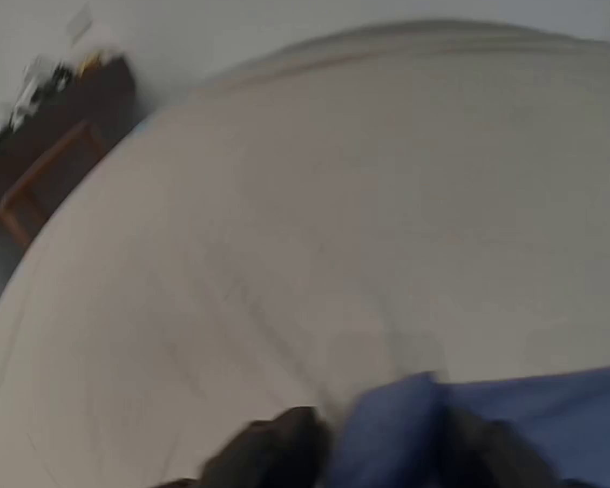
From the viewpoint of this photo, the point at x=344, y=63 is 0.454 m away.
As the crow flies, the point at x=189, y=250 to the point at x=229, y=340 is 0.090 m.
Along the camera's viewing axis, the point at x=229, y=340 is 0.146 m out.
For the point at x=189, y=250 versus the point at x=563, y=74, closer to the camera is the point at x=189, y=250.
